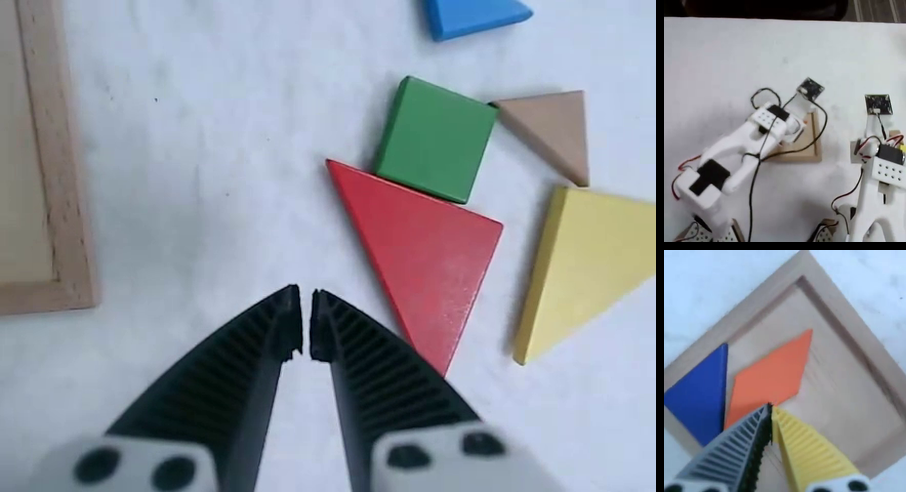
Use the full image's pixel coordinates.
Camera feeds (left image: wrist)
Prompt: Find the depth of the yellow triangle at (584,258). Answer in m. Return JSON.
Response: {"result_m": 0.174}

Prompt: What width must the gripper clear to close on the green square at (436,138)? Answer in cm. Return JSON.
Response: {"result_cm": 3.6}

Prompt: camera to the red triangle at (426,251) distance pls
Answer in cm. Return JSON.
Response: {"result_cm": 16.5}

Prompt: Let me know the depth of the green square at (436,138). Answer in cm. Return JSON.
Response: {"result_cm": 16.1}

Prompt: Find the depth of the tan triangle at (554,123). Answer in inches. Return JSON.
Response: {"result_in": 6.6}

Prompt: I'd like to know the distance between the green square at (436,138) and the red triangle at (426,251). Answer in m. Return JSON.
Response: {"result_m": 0.040}

